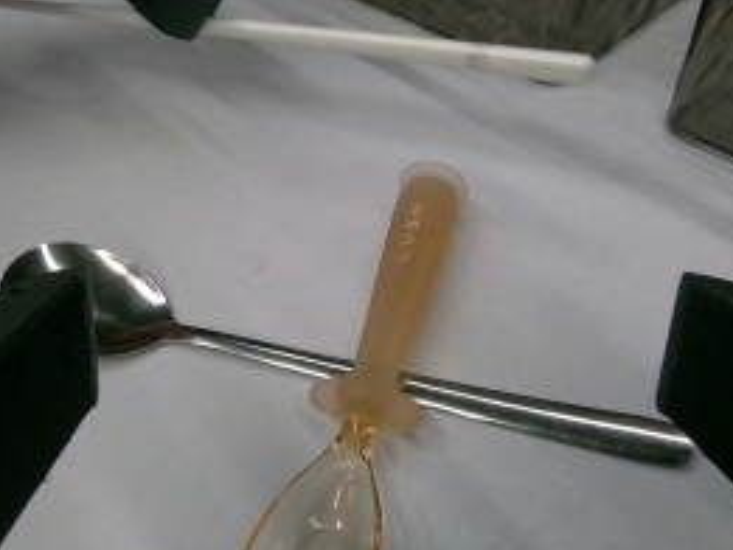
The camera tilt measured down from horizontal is 51°.
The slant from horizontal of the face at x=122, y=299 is 20°.
